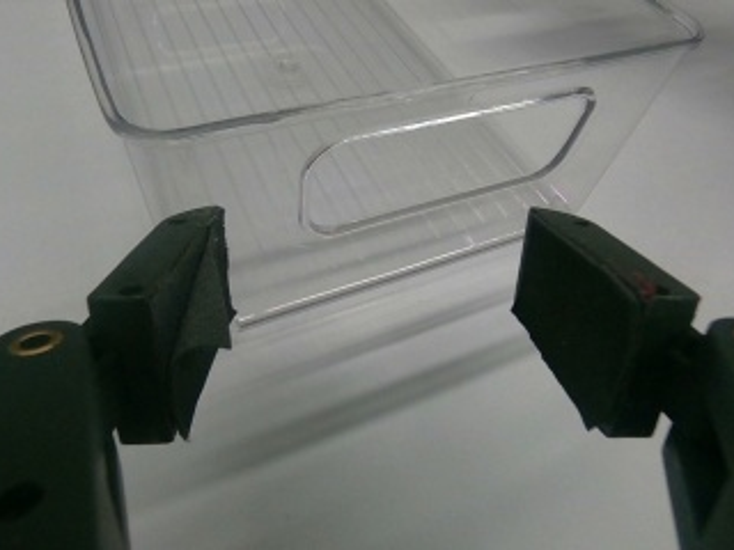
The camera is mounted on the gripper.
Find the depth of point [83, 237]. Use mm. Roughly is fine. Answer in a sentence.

The camera's distance to point [83, 237] comes out to 169 mm.

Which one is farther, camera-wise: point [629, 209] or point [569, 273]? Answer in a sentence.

When point [629, 209] and point [569, 273] are compared by camera distance, the farther is point [629, 209].

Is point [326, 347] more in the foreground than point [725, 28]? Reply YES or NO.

YES

